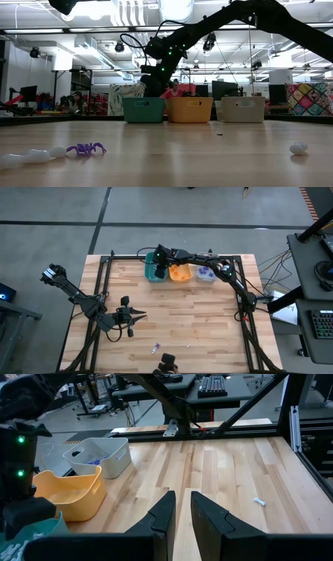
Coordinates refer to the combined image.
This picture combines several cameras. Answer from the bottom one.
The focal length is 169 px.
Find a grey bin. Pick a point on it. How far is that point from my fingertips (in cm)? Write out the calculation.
Where the fingertips would meet: at (183, 498), depth ≈ 11.0 cm
Grey bin: at (99, 454), depth ≈ 66.7 cm
Ahead = object depth - fingertip depth = 66.7 - 11.0 = 55.7 cm
Right of the fingertips ≈ -28.3 cm
Down from the fingertips ≈ -7.6 cm
Distance = sqrt(ahead^2 + right^2 + down^2) = sqrt(55.7^2 + (-28.3)^2 + (-7.6)^2) = 62.9 cm
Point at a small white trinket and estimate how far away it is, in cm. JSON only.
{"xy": [259, 501], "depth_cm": 38.1}
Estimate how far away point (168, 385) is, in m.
0.934
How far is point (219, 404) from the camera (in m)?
0.887
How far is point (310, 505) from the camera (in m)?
0.354
